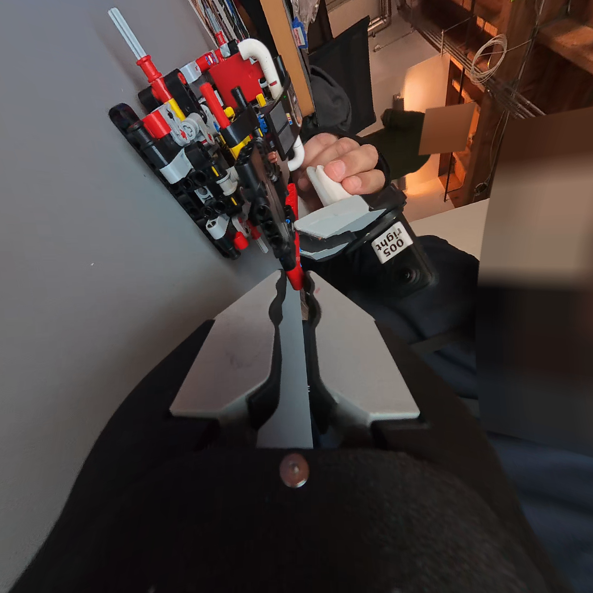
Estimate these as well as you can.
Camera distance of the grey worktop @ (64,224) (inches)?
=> 3.2 inches.
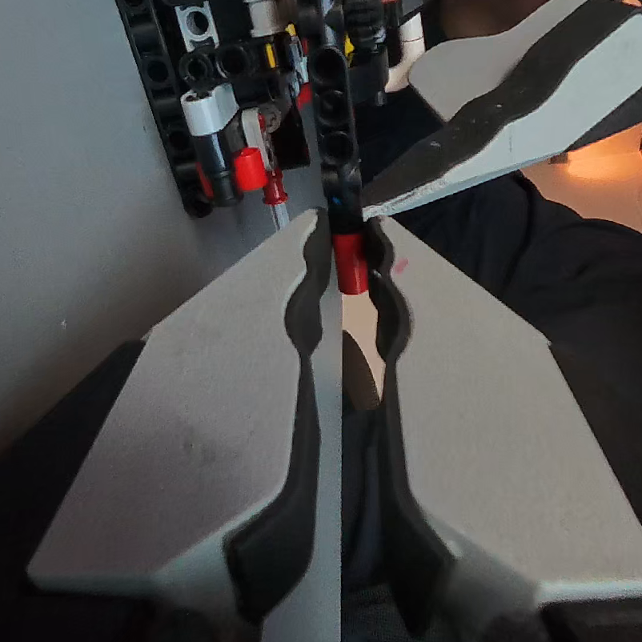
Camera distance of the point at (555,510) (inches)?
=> 2.8 inches.
